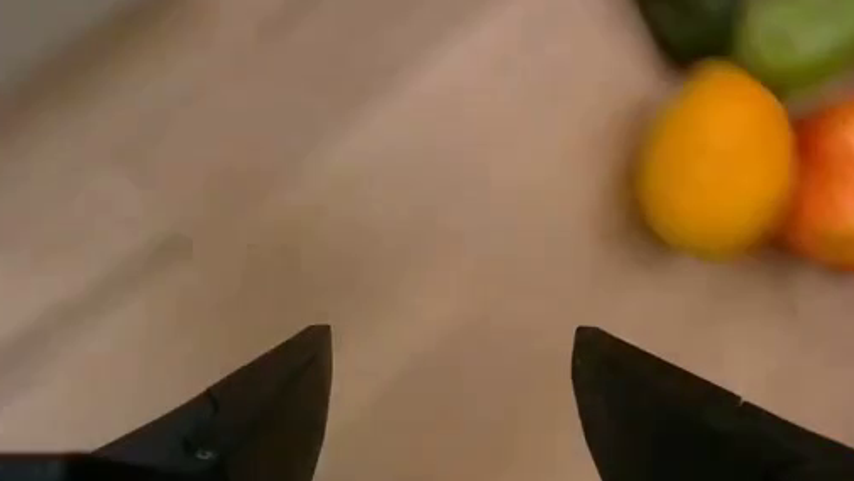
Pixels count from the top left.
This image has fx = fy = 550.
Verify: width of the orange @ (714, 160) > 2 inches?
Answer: yes
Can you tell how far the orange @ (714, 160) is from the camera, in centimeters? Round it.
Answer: It's 23 centimeters away.
